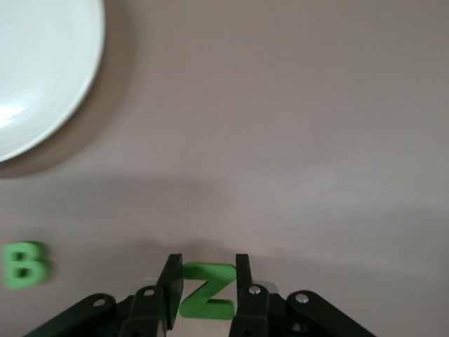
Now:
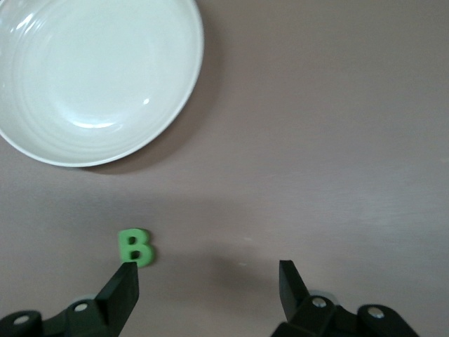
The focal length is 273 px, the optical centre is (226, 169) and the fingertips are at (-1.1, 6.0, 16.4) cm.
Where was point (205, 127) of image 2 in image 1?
[113, 124]
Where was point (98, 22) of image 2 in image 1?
out of view
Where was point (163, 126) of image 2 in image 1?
[57, 122]
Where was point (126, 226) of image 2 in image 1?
[14, 239]
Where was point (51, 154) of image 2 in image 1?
out of view
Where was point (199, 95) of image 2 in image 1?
[107, 90]
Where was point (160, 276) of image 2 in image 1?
[56, 295]
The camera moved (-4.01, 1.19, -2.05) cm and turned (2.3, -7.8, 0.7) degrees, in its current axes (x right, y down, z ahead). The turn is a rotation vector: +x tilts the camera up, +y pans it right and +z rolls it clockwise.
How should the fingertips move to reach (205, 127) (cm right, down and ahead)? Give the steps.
Match in image 1: (113, 124)
Lens distortion: small
Corrected for the turn = (113, 124) rotated by (-2.3, 7.8, -0.7) degrees = (155, 138)
Shift in x = 155 - 205 = -50 px
Pixels from centre = 155 - 226 = -71 px
Depth = (focal length * move right - pixels from centre * move ahead) / shift = (273 * (-4.01) - (-71) * (-2.05)) / (-50) = (-1094.73 - 145.55) / (-50) = -1240.28 / (-50) = 24.8 cm
Right of the camera = (x - centre x) * depth / focal length = (205 - 226) * 24.8 / 273 = -1.9 cm
Down from the camera = (y - centre y) * depth / focal length = (127 - 169) * 24.8 / 273 = -3.8 cm
From the fingertips = (right, down, depth) - fingertips = (-1.9, -3.8, 24.8) - (-1.1, 6.0, 16.4) = (-0.8, -9.8, 8.4) cm
Would the fingertips close on that exact spot? no
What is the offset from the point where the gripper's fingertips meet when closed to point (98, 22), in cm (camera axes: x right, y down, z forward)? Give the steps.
Match in image 1: out of view, so can't triangulate
Estimated depth ≈ 26.3 cm
Right of the camera ≈ -12.5 cm
Down from the camera ≈ -14.4 cm
From the fingertips = (right, down, depth) - fingertips = (-12.5, -14.4, 26.3) - (-1.1, 6.0, 16.4) = (-11.4, -20.4, 9.9) cm
Would the fingertips close on that exact spot? no
